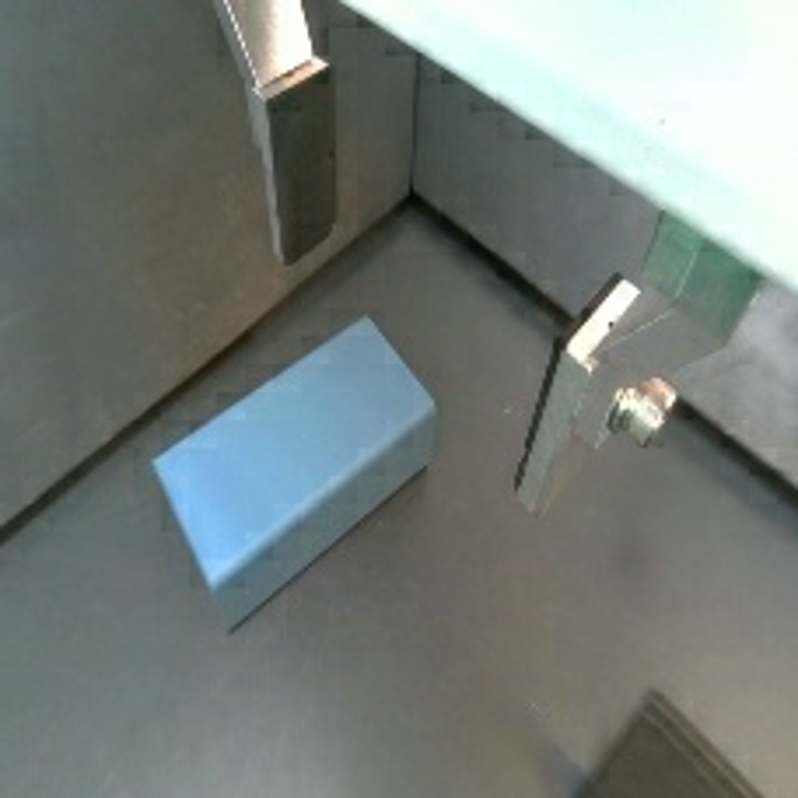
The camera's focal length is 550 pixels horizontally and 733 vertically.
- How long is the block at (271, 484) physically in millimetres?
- About 99 mm
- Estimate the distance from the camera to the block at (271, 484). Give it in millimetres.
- About 201 mm
